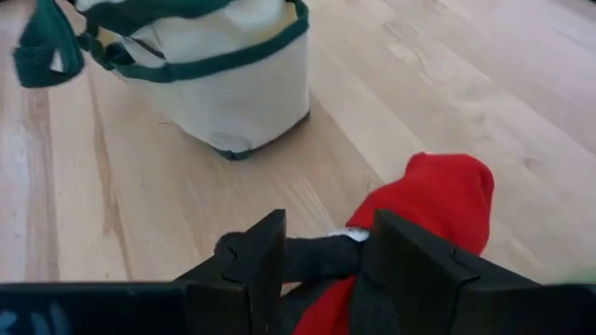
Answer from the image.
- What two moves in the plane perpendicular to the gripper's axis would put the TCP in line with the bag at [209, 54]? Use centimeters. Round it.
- 5 centimeters to the left / 6 centimeters up.
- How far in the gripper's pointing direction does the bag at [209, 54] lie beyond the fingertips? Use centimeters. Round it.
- Approximately 6 centimeters.
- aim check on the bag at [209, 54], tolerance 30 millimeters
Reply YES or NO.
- NO.
